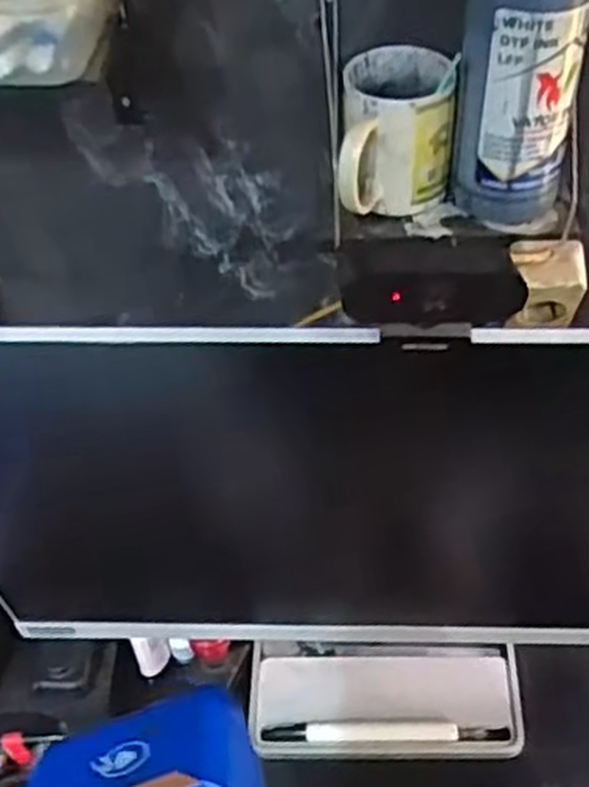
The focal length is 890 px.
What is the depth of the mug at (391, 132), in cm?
67.0
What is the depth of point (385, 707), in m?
0.718
